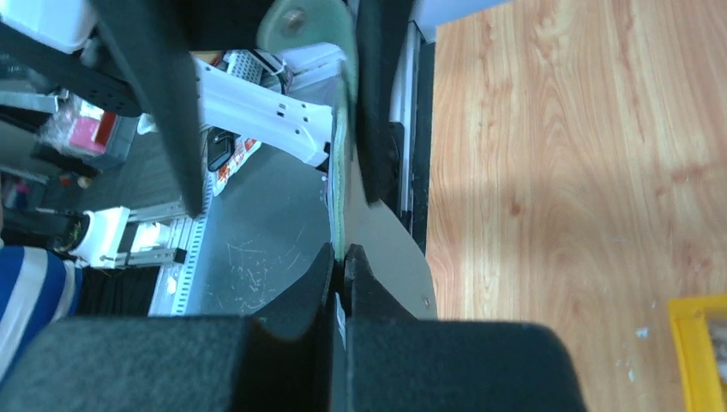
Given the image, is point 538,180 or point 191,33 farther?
point 538,180

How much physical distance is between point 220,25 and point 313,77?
2.095 ft

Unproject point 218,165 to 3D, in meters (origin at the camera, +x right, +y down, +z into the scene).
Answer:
(-0.311, -0.084, 0.806)

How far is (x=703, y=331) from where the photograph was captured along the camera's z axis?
11.53 inches

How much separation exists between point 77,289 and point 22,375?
3.668 ft

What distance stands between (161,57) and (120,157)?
3.75m

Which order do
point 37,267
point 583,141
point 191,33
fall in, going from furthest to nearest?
point 37,267
point 583,141
point 191,33

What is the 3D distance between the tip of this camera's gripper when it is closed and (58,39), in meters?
0.33

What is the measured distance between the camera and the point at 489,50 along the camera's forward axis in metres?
0.55

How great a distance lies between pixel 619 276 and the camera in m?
0.37

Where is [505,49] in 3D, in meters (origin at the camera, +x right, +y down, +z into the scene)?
(0.214, -0.228, 0.540)

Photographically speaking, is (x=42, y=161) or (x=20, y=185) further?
(x=20, y=185)

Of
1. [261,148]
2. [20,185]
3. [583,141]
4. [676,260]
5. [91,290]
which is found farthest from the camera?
[20,185]

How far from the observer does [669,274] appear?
1.150 feet

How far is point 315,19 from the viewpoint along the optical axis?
0.15 m

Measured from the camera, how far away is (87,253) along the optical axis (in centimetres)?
87.4

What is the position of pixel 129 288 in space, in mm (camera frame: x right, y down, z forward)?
(-597, 220, 948)

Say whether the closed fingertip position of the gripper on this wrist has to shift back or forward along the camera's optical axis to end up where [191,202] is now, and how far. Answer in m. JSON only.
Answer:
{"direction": "back", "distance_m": 0.021}

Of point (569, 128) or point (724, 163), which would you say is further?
point (569, 128)

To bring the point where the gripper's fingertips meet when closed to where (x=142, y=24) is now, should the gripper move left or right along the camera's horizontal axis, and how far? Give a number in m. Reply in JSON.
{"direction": "left", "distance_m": 0.057}

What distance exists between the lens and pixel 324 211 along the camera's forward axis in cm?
61.2

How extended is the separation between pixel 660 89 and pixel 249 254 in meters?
0.64

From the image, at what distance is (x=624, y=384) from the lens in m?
0.34

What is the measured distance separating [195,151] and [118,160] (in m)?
3.77

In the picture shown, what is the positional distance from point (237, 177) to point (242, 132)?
14.45 inches

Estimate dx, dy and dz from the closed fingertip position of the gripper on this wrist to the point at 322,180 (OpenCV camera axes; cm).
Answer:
(-5.8, -5.9, 49.0)

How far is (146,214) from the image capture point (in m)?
0.89
